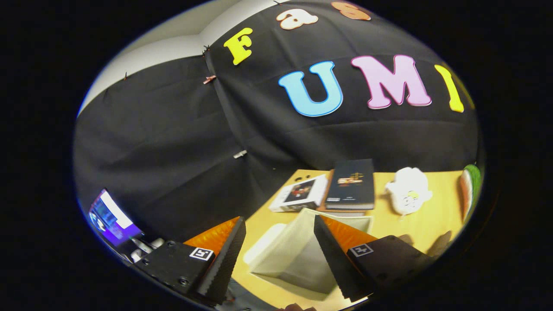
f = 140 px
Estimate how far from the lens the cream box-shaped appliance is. I don't see any cream box-shaped appliance in this image.
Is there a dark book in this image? yes
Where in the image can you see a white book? (300, 193)
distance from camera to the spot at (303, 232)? Its depth is about 34.5 centimetres.
